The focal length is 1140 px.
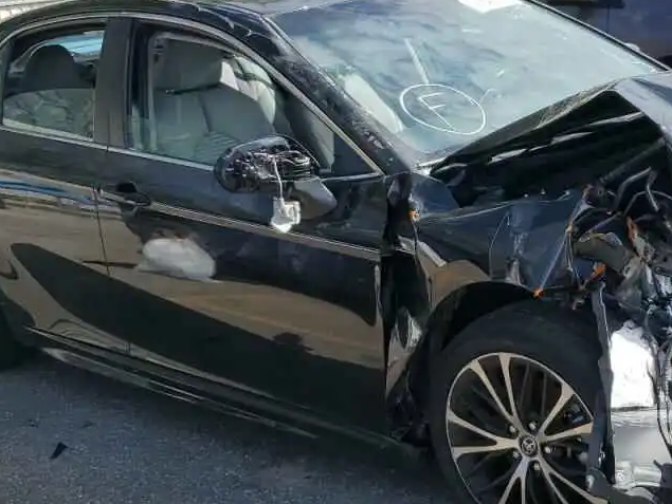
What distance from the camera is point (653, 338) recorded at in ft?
9.52

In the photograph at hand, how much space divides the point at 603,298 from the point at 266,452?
1.83 metres

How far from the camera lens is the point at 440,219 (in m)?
3.40

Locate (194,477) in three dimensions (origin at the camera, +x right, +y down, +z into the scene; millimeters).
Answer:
(-522, 837, 4305)

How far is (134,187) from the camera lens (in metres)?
4.28

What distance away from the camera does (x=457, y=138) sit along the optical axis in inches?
150

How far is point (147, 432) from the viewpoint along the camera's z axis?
4763 millimetres

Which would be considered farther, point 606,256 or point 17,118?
point 17,118

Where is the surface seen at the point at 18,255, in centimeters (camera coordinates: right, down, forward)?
(-131, 2, 498)

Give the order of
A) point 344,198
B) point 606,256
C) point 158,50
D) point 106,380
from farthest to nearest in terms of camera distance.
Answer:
point 106,380 → point 158,50 → point 344,198 → point 606,256

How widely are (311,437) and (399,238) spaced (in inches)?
39.0

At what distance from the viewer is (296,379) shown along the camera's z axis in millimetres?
3908

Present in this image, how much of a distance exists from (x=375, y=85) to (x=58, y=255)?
5.14 feet

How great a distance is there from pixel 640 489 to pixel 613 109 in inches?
43.0

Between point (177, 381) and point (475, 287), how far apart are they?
1.51 metres

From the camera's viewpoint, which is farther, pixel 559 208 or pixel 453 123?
pixel 453 123

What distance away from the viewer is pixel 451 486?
141 inches

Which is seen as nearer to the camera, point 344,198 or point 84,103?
point 344,198

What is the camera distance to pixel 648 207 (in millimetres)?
3091

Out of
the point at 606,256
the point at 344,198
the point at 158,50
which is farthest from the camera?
the point at 158,50

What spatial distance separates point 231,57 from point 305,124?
50 cm

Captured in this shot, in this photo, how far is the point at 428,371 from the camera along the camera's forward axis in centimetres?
358

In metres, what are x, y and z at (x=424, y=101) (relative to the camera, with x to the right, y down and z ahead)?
(0.31, -0.52, 3.96)
